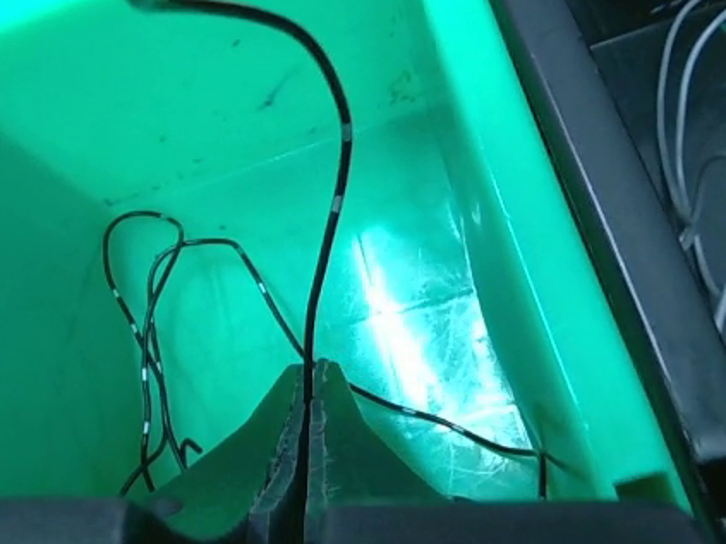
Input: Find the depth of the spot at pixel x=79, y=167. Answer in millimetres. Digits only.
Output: 178
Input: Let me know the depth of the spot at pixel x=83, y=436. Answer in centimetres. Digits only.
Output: 15.5
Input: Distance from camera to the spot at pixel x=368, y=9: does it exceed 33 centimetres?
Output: no
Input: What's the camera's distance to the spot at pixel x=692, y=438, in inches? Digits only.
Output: 3.2
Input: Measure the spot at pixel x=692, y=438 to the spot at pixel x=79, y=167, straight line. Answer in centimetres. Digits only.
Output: 15.8
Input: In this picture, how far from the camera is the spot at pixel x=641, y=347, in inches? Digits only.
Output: 3.4
